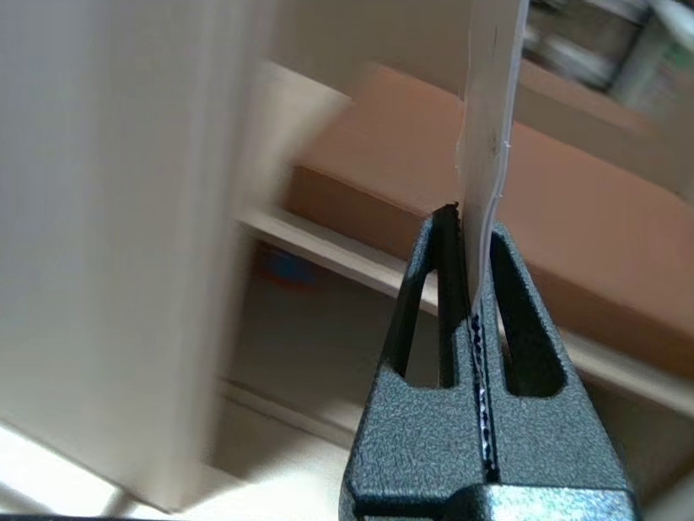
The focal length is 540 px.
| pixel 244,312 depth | 1117 millimeters |
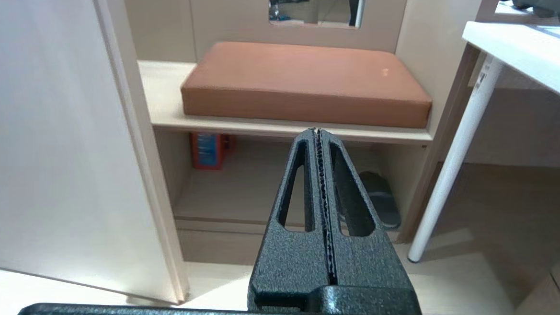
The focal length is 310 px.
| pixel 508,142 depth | 1421 millimeters |
